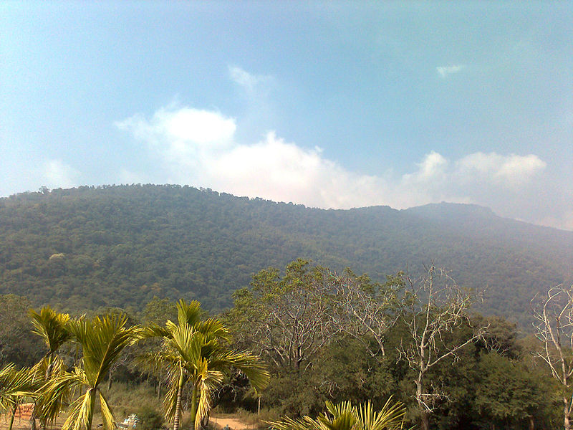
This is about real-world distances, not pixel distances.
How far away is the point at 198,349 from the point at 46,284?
2151 inches

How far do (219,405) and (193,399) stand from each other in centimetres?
2182

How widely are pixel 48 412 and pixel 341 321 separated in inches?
740

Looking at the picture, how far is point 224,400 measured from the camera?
23812mm

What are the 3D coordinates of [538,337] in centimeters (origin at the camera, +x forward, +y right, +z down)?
(1257, 1013, 493)

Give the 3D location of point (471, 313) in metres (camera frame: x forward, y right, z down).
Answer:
(23.53, 13.91, 7.40)

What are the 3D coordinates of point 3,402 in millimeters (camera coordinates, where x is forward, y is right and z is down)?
(5664, -5109, 3387)

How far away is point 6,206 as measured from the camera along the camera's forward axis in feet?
236

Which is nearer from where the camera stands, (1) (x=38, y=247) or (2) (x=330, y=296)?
(2) (x=330, y=296)

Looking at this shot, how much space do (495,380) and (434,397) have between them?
4016 millimetres

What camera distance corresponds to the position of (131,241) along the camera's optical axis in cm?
7850

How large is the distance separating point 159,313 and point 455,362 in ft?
80.1

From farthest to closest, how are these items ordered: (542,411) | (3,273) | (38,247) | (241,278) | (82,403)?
(241,278), (38,247), (3,273), (542,411), (82,403)

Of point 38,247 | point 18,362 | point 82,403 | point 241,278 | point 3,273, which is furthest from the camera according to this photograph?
point 241,278

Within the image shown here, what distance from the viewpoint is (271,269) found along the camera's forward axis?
81.4 feet

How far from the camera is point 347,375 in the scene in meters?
16.8

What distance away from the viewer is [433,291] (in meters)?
16.2

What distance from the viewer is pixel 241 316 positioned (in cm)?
2388

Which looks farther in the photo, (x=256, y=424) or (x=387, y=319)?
(x=387, y=319)

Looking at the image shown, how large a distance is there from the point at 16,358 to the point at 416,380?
3133 centimetres

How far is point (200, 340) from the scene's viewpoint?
4.66m

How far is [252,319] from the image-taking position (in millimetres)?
23672
